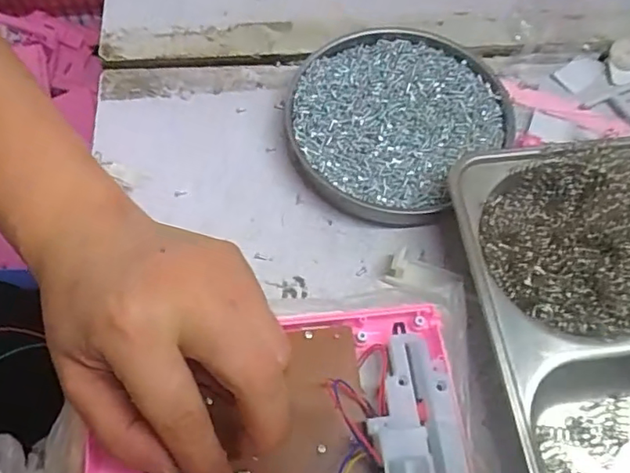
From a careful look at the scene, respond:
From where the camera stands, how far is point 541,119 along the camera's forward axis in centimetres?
37.7

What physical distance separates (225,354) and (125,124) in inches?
8.69

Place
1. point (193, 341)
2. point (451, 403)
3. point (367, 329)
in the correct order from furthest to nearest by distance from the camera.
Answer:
point (367, 329) → point (451, 403) → point (193, 341)

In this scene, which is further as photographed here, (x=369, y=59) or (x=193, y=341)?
(x=369, y=59)

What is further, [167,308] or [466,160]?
[466,160]

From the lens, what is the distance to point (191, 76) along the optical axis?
1.257 feet

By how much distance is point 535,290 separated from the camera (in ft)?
0.94

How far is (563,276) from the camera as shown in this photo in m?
0.29

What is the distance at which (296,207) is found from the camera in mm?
346

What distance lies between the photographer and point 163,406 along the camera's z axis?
0.20 metres

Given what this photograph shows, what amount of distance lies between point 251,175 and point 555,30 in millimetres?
238

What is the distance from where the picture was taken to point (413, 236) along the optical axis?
13.42 inches

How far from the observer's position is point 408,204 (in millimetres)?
332

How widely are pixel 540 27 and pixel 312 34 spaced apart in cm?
16.0

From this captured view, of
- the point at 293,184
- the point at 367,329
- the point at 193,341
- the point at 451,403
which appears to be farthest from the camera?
the point at 293,184

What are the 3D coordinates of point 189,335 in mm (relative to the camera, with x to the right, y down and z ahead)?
(-46, 36, 204)

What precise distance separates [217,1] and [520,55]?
0.22m

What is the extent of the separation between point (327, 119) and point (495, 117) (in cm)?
10.3

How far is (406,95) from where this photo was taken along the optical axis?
1.180 feet

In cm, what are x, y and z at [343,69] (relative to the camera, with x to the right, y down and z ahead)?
(1.8, -10.7, 36.3)

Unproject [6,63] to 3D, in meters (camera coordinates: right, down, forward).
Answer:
(-0.163, -0.092, 0.294)

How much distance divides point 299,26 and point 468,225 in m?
0.19

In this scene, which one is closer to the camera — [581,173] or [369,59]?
[581,173]
